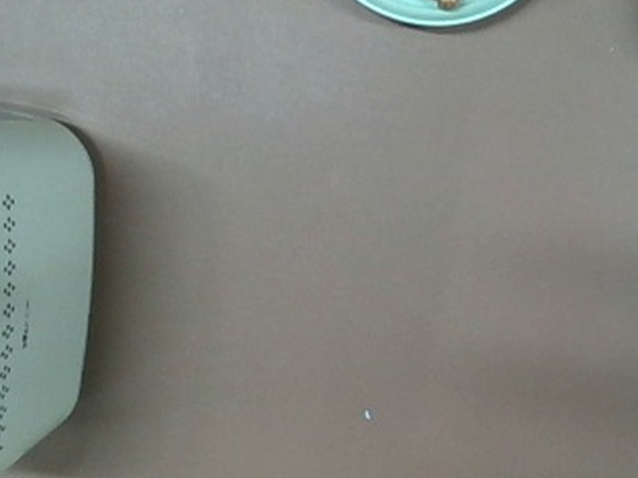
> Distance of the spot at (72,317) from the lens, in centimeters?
It's 60.1 centimeters away.
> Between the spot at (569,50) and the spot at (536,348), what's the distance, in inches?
~9.0 inches
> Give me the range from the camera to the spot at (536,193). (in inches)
Looks like 23.3 inches.
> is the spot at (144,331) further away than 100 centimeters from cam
No
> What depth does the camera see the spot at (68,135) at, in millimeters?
Roughly 599 millimeters.
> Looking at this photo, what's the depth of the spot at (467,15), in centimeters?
I'd estimate 56.8 centimeters.
